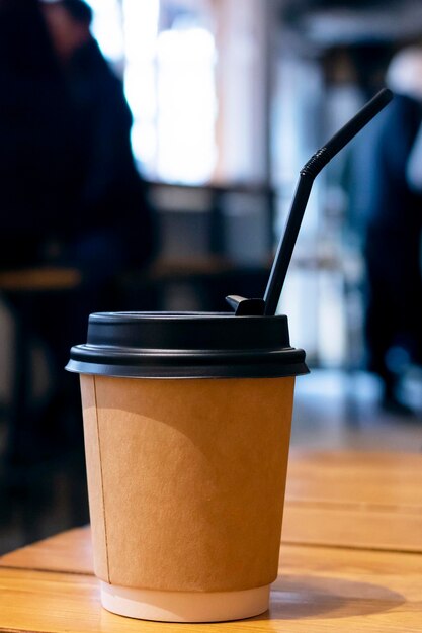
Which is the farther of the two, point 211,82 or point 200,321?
point 211,82

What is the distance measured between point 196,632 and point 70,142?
3.78 m

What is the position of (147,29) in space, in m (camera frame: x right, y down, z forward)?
(-0.39, -1.75, 9.63)

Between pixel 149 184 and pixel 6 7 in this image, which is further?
pixel 149 184

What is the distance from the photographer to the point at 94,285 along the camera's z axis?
4.98 m

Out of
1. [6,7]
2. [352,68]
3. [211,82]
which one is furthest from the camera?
[352,68]

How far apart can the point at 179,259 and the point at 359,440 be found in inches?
58.7

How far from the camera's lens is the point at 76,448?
212 inches

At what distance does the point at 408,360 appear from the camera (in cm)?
896

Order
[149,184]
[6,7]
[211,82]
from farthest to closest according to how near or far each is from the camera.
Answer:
[211,82] > [149,184] > [6,7]

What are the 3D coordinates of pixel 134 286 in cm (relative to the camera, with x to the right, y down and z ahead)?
(-32, -13, 664)

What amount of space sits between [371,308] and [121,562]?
22.3ft

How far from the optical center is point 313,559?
125 centimetres

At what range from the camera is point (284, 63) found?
42.7 feet

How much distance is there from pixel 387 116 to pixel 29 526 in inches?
170

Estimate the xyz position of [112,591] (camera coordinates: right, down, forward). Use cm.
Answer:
(-6, 18, 102)

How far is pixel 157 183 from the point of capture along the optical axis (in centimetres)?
728

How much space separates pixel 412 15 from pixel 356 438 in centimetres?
814

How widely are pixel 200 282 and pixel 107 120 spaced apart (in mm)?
2778

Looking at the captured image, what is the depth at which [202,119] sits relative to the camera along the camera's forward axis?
36.3 ft

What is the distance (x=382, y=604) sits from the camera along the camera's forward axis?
1.03 metres

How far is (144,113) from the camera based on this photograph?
32.3 ft

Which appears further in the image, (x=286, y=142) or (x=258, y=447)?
(x=286, y=142)
